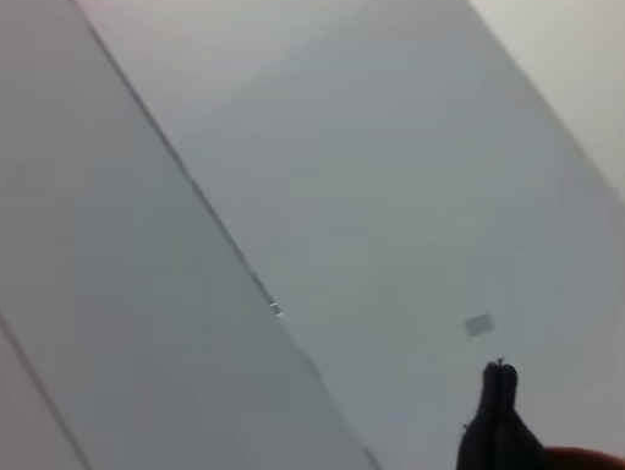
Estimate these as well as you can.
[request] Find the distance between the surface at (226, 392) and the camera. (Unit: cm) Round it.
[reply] 75 cm.
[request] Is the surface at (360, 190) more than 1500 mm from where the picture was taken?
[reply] no
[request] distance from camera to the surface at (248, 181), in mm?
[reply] 928 mm from the camera.
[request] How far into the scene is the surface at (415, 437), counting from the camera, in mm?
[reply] Close to 872 mm.
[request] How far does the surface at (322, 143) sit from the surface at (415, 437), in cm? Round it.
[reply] About 36 cm.
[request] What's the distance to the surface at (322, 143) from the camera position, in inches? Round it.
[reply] I'd say 36 in.
